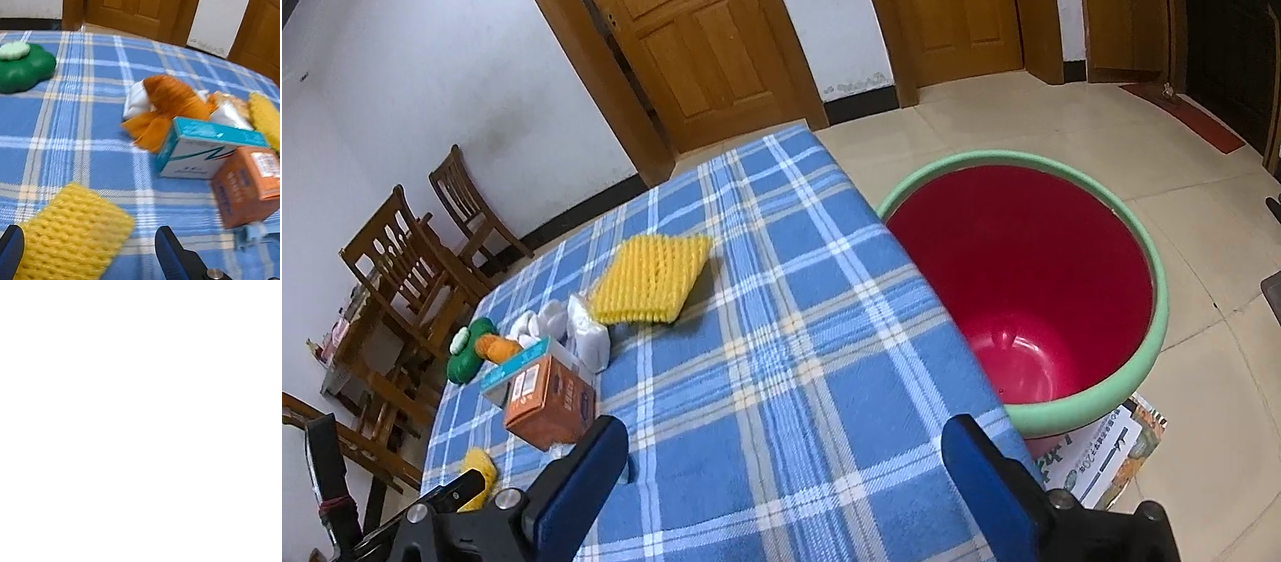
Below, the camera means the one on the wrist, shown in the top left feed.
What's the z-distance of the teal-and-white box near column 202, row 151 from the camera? 0.163 metres
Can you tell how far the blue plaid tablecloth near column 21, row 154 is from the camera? 0.166 metres
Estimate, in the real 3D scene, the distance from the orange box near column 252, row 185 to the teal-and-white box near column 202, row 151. 0.045 metres
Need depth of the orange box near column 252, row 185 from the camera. 0.143 metres
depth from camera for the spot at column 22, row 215 0.133 metres
